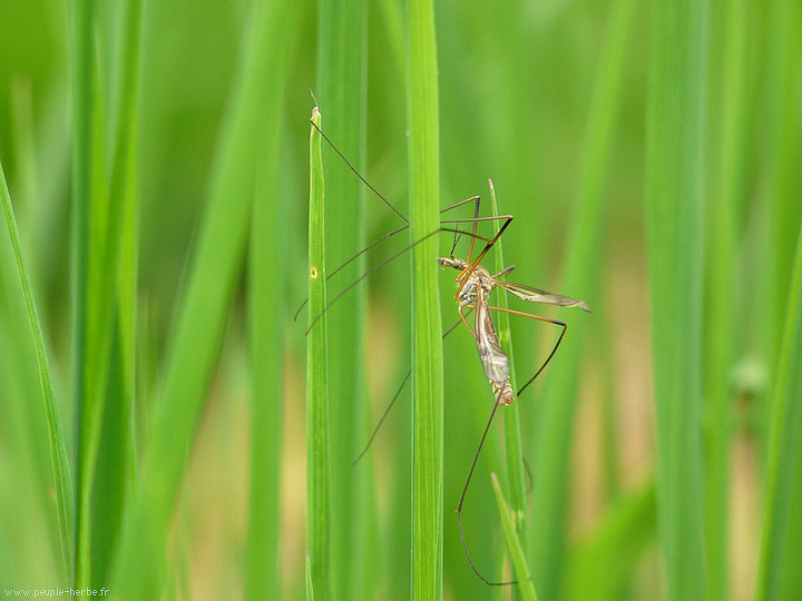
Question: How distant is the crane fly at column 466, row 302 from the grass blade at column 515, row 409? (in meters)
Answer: 0.037 m

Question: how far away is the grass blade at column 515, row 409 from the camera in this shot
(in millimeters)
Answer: 105 mm

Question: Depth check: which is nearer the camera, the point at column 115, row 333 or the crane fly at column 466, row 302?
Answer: the point at column 115, row 333

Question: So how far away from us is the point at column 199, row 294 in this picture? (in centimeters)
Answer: 10.4 cm

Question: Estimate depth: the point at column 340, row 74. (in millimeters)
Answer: 104 mm

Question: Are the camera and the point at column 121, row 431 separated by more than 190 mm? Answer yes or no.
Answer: no

